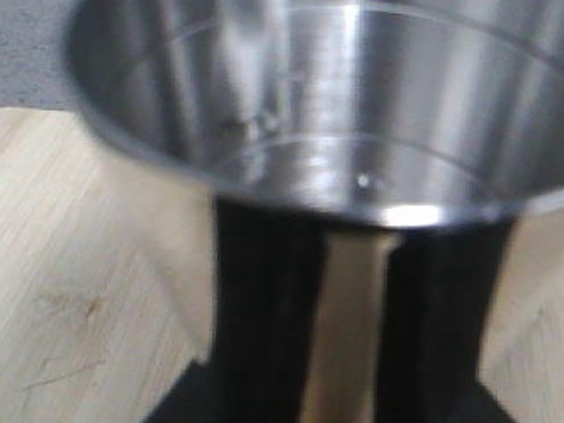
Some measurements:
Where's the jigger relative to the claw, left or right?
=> right
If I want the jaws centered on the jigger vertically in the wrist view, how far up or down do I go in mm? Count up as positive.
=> 47
